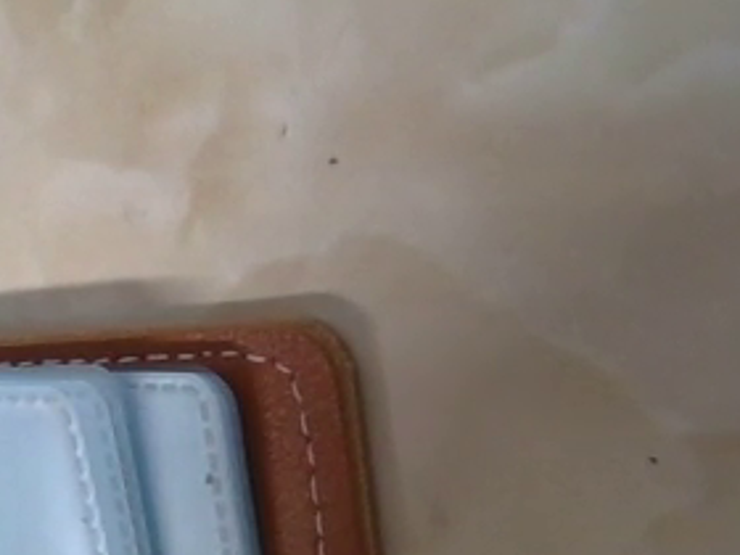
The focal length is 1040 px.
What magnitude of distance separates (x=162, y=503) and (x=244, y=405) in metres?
0.012

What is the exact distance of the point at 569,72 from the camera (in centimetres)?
7.4

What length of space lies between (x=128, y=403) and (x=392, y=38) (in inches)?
1.48

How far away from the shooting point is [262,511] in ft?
0.287

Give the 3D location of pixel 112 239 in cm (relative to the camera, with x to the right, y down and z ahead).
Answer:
(-2.3, -0.3, 9.4)

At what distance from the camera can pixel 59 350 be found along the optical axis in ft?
0.321

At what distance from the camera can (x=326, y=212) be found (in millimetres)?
84

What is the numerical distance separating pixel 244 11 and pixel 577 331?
3.6 cm

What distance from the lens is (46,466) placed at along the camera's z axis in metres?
0.093

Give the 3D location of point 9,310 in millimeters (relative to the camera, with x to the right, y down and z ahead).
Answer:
(-35, 3, 101)

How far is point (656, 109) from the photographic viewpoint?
72 millimetres

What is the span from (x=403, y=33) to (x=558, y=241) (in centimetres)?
1.9

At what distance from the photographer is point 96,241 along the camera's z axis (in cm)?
9.5

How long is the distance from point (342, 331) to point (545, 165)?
21 millimetres

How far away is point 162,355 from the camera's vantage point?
0.302 ft

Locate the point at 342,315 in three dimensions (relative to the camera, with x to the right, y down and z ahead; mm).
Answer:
(-2, 3, 85)

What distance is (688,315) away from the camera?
73 millimetres
